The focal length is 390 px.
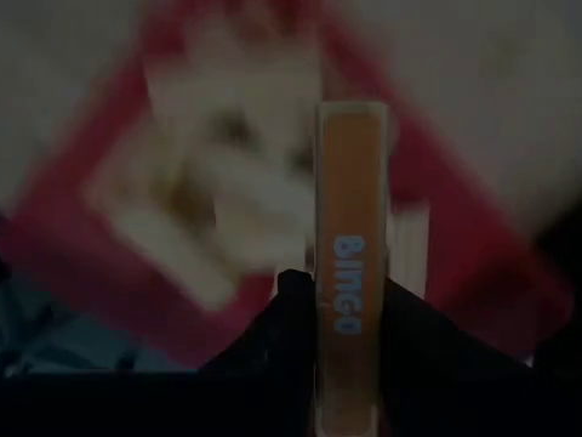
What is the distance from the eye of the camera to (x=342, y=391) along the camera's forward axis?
0.264 feet

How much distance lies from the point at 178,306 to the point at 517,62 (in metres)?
0.267

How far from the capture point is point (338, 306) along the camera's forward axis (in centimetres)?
7.8

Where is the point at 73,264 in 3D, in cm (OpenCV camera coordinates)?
(-14.6, 3.1, 26.8)

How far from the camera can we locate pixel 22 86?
0.725 feet

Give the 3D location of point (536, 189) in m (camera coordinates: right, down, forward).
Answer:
(0.164, -0.019, 0.255)

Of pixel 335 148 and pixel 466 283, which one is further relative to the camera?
pixel 466 283

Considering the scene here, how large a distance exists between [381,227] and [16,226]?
26.5 cm

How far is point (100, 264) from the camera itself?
10.92 inches

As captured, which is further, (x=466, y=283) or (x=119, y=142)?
(x=466, y=283)

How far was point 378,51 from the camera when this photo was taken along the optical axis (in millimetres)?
213

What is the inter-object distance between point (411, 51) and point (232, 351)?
202 mm

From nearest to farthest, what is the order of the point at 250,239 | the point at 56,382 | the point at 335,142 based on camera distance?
the point at 56,382, the point at 335,142, the point at 250,239

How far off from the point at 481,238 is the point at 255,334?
244mm

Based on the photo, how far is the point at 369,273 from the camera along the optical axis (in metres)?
0.077

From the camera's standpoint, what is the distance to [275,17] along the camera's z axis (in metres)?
0.204

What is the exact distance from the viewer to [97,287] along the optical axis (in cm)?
27.5

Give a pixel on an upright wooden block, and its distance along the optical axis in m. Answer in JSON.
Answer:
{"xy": [348, 291], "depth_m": 0.077}
